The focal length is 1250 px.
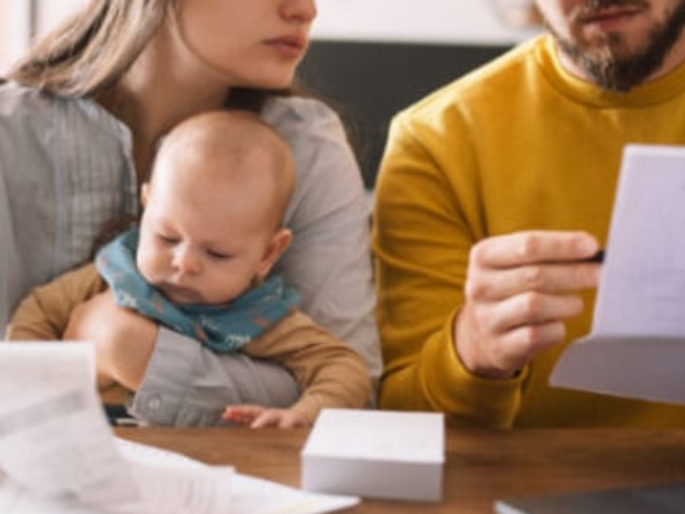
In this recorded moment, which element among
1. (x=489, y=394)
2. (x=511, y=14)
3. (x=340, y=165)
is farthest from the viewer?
(x=511, y=14)

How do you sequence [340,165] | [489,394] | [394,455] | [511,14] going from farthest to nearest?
[511,14]
[340,165]
[489,394]
[394,455]

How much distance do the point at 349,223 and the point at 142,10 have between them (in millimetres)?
368

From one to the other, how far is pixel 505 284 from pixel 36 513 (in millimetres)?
425

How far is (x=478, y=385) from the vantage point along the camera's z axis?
4.27 feet

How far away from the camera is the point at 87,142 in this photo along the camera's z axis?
1.50 metres

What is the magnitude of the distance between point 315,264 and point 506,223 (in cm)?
25

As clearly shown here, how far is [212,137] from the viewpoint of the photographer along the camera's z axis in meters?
1.42

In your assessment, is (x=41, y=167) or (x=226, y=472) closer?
(x=226, y=472)

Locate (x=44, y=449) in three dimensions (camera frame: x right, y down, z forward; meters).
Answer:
(-0.21, 0.14, 0.89)

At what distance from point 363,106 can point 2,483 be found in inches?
84.5

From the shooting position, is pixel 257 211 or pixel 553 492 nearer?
pixel 553 492

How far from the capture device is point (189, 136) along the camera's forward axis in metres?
1.43

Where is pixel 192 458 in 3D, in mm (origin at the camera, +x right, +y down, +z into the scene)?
(-127, 169, 1065)

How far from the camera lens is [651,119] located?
1568mm

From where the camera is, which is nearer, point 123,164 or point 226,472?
point 226,472

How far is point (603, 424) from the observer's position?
151 centimetres

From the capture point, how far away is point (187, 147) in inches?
55.6

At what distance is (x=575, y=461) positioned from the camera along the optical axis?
109cm

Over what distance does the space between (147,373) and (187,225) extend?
0.17 meters

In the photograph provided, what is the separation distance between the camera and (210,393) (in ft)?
4.57

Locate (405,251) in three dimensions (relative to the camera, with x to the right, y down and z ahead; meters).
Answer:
(0.08, -0.01, 1.61)

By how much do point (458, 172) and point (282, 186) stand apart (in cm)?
26
